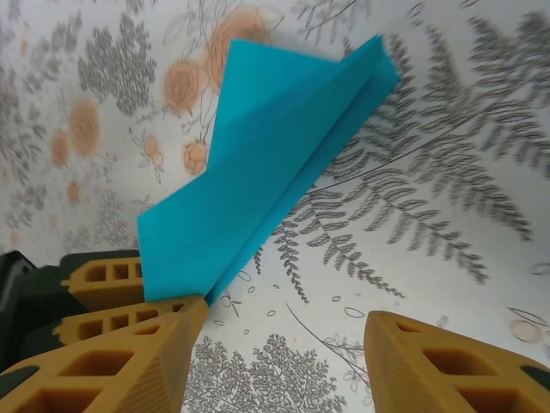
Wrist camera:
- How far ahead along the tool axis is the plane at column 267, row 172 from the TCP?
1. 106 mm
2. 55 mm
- 2.
